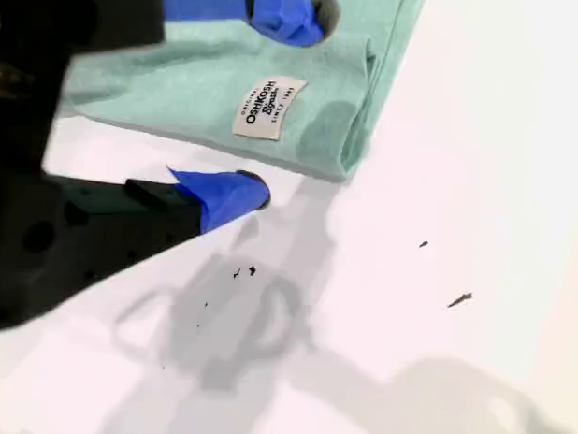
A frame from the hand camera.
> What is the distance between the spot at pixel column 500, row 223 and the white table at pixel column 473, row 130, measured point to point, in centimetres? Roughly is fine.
Looks like 3 centimetres.
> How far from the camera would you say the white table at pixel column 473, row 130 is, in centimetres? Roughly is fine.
That's 13 centimetres.
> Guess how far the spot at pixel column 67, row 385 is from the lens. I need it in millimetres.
186 millimetres, roughly.
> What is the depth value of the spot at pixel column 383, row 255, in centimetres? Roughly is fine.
Roughly 13 centimetres from the viewpoint.
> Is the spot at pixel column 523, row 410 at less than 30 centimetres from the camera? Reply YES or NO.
YES
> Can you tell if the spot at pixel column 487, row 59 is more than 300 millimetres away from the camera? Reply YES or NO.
NO
